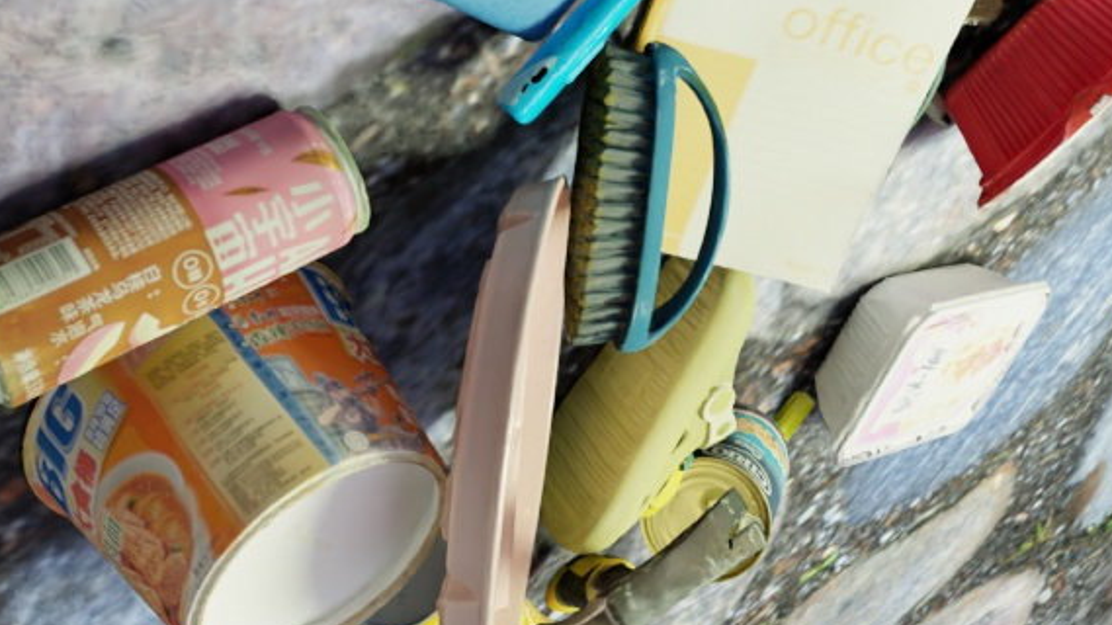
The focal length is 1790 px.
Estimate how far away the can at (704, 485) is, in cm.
106.4
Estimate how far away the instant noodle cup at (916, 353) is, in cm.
122.1
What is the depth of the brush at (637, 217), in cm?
81.7
